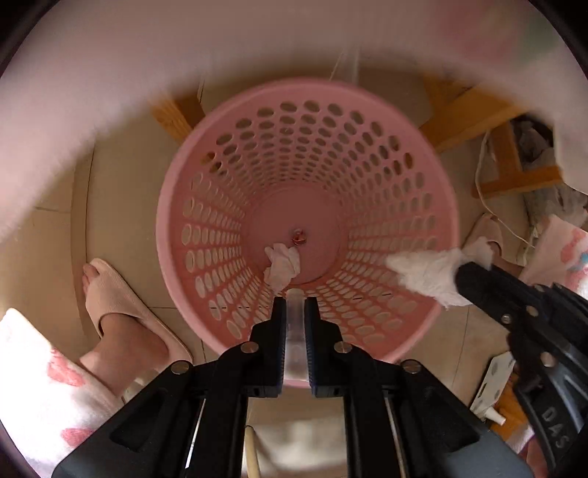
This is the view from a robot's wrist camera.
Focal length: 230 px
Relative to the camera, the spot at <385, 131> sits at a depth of 6.9 inches.
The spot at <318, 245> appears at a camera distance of 14.3 inches.
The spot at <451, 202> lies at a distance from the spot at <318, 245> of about 9.0 inches.
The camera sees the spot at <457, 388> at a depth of 16.5 inches.
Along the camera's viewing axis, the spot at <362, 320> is 8.5 inches out.
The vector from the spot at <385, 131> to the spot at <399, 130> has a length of 0.6 inches.
